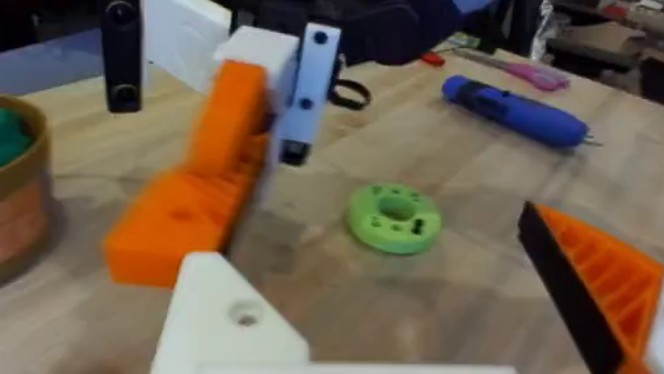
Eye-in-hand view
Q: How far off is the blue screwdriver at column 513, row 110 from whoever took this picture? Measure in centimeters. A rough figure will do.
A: The depth is 65 centimeters.
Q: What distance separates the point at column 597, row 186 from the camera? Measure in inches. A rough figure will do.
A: 23 inches from the camera.
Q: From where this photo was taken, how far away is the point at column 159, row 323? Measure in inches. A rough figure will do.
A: It's roughly 13 inches from the lens.
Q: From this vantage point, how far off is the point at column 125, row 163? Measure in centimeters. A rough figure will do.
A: 47 centimeters, roughly.
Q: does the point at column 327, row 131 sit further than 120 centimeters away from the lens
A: no
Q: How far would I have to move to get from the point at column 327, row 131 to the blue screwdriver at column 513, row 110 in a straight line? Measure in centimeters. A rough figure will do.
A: ~26 centimeters
